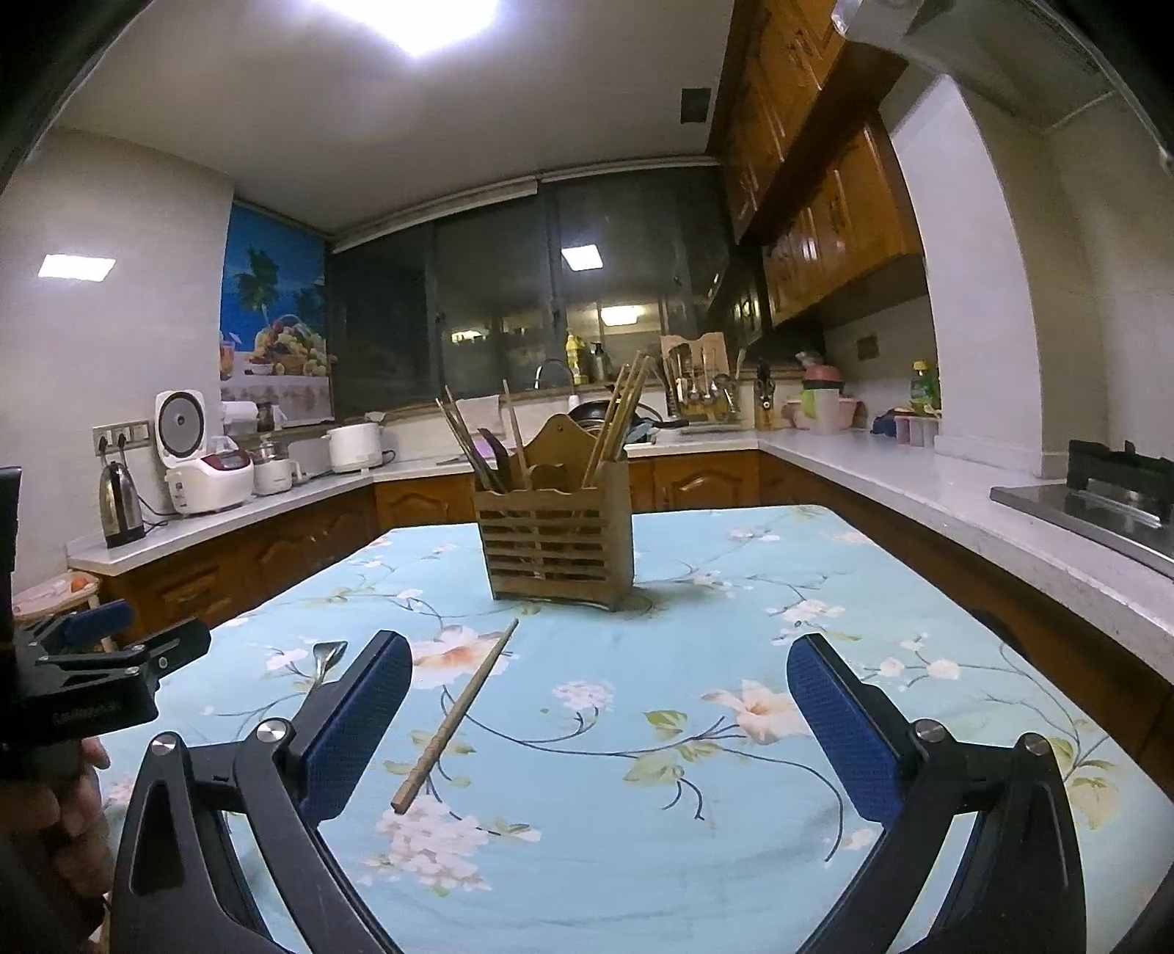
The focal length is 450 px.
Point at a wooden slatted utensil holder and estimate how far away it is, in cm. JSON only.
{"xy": [560, 538], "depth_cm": 42.3}
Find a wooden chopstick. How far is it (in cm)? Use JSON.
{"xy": [434, 750], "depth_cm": 23.2}
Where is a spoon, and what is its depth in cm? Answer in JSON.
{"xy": [328, 654], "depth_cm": 34.2}
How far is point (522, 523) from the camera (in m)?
0.436
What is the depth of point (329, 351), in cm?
217.6
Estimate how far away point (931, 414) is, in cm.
86.1
